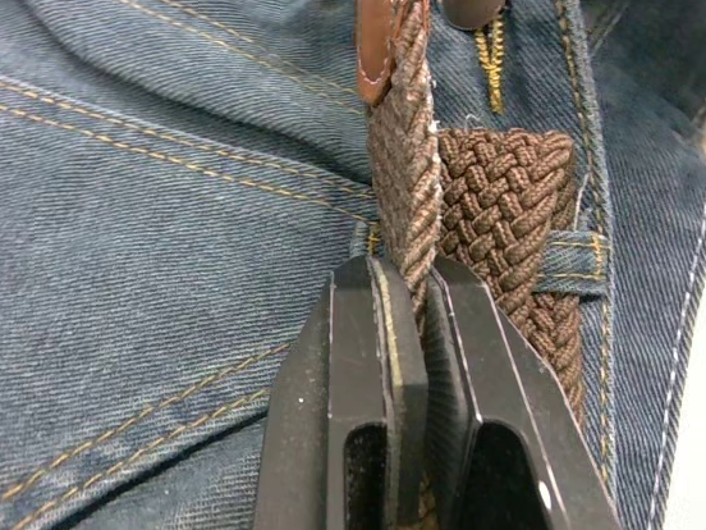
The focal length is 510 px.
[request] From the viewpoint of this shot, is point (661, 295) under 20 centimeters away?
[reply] Yes
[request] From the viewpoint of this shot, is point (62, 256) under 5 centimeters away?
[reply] No
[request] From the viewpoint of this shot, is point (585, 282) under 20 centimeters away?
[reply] Yes
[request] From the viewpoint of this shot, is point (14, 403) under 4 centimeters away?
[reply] No
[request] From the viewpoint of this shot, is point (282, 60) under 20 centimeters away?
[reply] Yes
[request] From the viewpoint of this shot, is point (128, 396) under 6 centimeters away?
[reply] No
